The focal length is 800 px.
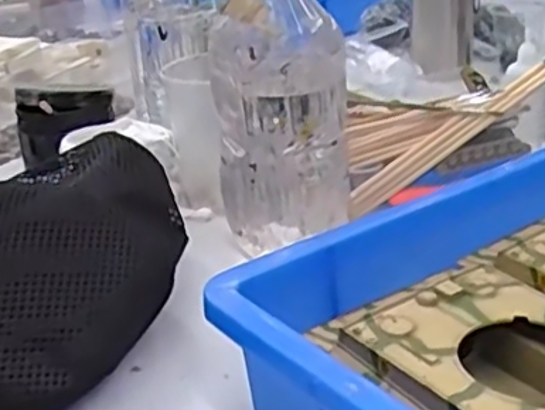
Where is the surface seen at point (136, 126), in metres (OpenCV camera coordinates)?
(-0.106, -0.061, 0.623)

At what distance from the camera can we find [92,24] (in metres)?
1.16

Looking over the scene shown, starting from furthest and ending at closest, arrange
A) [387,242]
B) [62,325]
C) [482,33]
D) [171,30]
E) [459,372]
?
1. [482,33]
2. [171,30]
3. [387,242]
4. [62,325]
5. [459,372]

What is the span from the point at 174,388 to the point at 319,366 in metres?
0.15

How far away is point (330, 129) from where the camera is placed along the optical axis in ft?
1.63

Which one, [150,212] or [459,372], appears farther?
[150,212]

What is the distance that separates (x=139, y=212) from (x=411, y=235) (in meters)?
0.15

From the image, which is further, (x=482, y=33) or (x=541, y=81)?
(x=482, y=33)

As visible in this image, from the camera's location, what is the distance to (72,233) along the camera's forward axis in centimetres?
40.6

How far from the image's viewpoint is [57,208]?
0.42 m

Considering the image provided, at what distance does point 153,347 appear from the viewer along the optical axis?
444 millimetres

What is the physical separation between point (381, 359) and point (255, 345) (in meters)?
0.05

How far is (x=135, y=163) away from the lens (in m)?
0.46

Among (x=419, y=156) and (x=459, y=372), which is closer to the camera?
(x=459, y=372)

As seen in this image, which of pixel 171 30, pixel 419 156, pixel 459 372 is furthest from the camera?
pixel 171 30

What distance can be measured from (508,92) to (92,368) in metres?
0.39

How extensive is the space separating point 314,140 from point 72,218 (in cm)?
15.8

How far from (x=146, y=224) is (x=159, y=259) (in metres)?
0.02

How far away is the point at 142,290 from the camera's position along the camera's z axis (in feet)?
1.35

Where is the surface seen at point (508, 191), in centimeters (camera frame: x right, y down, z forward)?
(13.9, -0.8, 47.2)

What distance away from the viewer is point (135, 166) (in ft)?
1.52

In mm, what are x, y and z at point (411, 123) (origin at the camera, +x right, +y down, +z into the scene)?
(106, -62, 610)

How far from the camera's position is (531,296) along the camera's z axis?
1.208 feet
